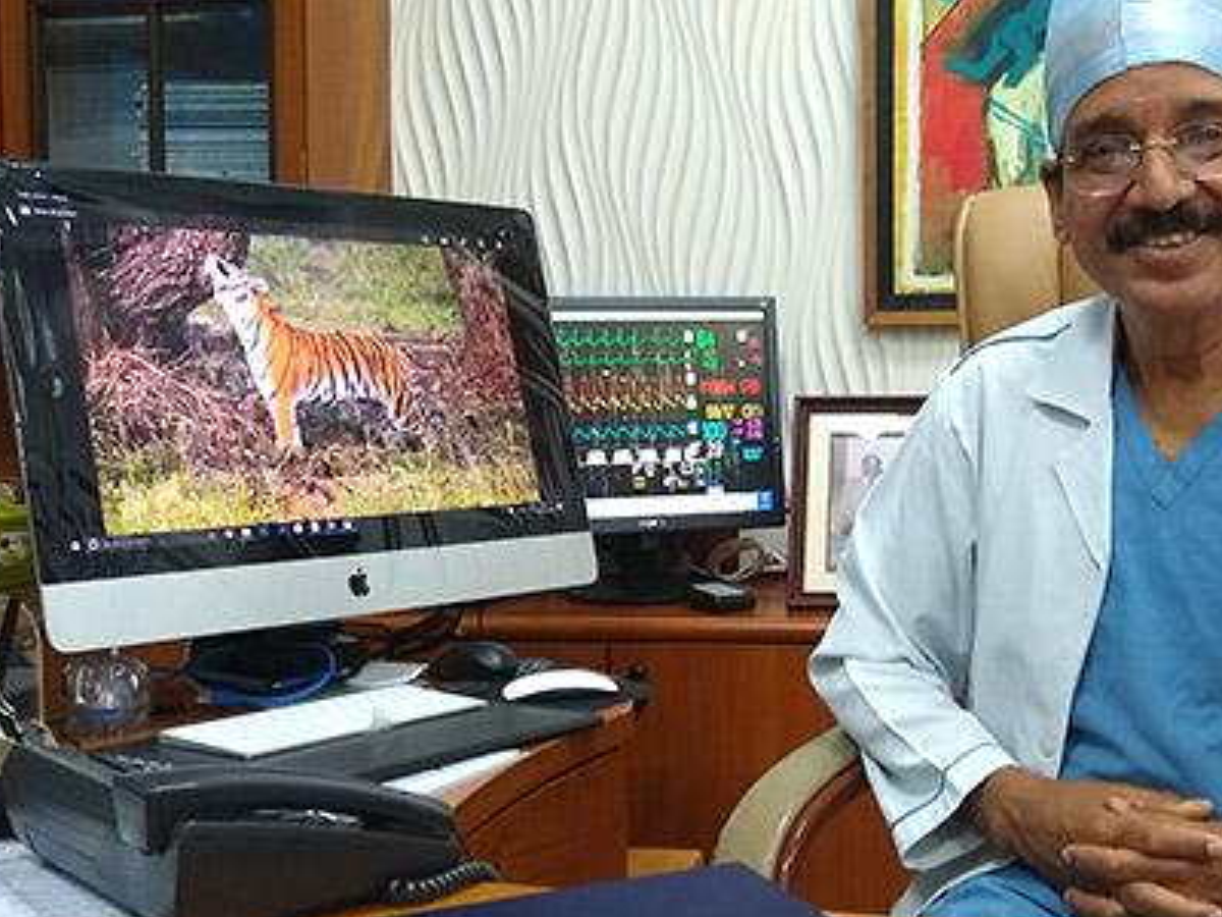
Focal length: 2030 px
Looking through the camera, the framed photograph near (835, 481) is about 259.3 centimeters away.
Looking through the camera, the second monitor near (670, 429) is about 264.5 centimeters away.
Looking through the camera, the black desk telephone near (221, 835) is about 133.9 centimeters away.
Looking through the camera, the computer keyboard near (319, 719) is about 178.4 centimeters away.
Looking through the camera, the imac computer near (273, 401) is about 188.5 centimeters away.
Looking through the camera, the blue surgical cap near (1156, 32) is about 179.3 centimeters away.
